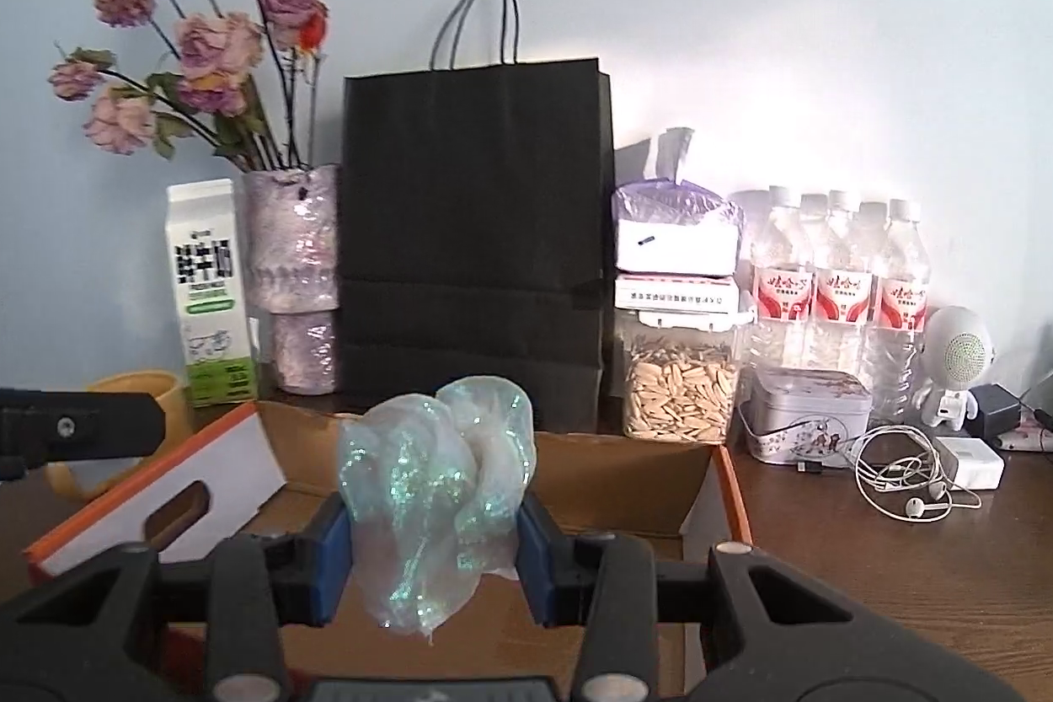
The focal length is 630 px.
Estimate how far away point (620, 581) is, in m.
0.082
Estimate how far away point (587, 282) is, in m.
0.511
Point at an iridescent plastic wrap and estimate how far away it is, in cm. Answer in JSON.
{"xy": [434, 475], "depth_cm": 12.6}
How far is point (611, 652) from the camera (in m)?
0.063
